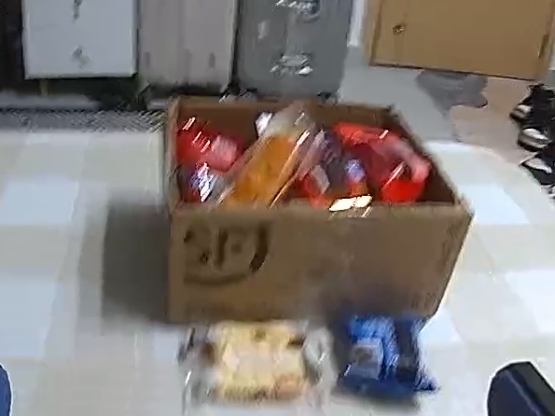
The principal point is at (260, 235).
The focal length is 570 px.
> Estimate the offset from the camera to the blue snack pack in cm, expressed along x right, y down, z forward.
(9.5, 11.0, 39.9)
